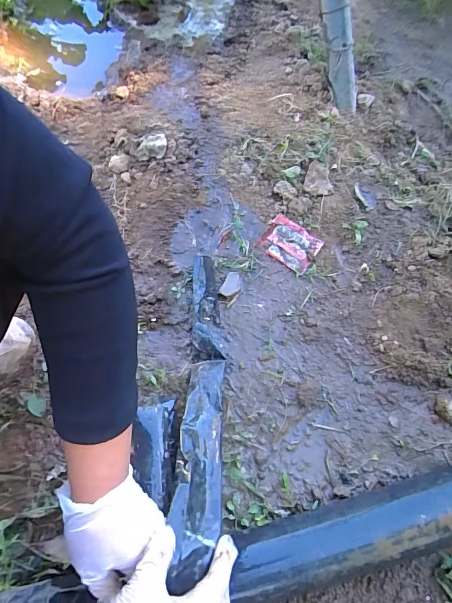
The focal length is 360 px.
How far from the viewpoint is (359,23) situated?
0.888 m

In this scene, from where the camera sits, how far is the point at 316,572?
0.417m

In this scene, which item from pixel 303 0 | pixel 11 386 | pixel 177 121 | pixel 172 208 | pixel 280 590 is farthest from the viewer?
pixel 303 0

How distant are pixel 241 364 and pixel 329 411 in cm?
15.0

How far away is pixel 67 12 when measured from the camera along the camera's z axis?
46.10 inches

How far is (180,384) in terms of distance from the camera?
0.558 metres

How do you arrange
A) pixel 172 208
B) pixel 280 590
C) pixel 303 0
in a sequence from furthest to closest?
1. pixel 303 0
2. pixel 172 208
3. pixel 280 590

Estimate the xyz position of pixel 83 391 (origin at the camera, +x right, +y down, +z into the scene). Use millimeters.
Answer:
(-110, 70, 281)

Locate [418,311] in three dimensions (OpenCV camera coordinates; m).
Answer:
(0.310, 0.016, 0.585)

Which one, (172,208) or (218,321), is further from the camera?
(172,208)

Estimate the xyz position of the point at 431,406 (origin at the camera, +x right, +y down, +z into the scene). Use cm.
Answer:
(30.8, 15.7, 54.4)

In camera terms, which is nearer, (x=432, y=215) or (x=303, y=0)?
(x=432, y=215)

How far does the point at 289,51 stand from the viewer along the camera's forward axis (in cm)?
84.3

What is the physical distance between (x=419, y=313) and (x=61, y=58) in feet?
4.291

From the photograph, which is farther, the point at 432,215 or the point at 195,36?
the point at 195,36

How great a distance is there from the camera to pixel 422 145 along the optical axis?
0.752 m

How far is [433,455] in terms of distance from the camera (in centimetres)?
51.8

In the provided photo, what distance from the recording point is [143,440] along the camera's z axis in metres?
0.467

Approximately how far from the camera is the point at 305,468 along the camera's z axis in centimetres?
52.2

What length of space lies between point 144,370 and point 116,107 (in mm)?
576

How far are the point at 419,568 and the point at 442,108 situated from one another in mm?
874

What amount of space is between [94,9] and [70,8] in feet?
0.446

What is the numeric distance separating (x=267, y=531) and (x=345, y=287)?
1.237 feet
